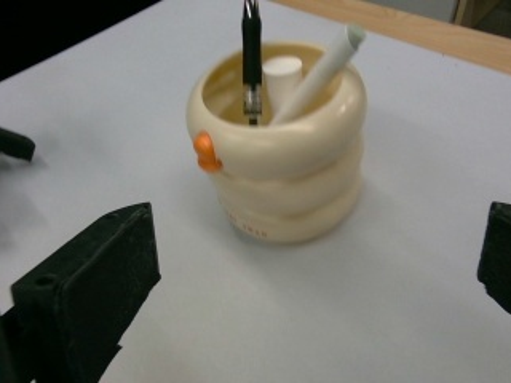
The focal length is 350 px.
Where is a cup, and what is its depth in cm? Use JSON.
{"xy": [281, 169], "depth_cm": 17.1}
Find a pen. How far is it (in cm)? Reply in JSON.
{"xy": [251, 24], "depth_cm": 18.8}
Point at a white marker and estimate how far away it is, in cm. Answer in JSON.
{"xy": [340, 51], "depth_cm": 16.8}
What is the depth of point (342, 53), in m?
0.168
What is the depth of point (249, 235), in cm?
24.8
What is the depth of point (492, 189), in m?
0.247
